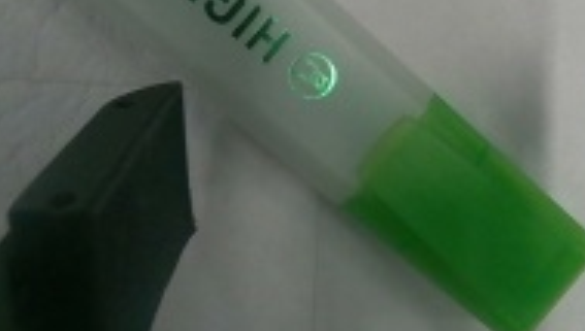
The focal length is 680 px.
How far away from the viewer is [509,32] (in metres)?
0.117

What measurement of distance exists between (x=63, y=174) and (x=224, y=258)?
52 millimetres

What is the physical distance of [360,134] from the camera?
0.343ft

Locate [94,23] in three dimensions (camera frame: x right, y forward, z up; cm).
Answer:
(-3.2, 11.1, 2.4)

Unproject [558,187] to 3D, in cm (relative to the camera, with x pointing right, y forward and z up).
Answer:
(5.0, 12.4, -0.4)

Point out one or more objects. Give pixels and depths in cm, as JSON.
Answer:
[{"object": "bright green cap", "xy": [478, 218], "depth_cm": 10.8}]

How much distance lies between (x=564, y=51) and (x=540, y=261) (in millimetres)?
38

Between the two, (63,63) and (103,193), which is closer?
(103,193)

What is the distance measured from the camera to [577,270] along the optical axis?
113mm

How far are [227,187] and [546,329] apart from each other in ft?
0.218

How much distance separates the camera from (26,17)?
11.0 cm

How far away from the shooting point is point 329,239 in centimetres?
12.2

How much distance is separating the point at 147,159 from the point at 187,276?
47mm

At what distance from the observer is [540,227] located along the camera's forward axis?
0.360 feet

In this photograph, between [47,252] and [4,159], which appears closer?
[47,252]

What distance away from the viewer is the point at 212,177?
11.8 cm

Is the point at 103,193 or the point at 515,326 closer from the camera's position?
the point at 103,193

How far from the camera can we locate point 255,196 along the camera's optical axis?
0.391ft
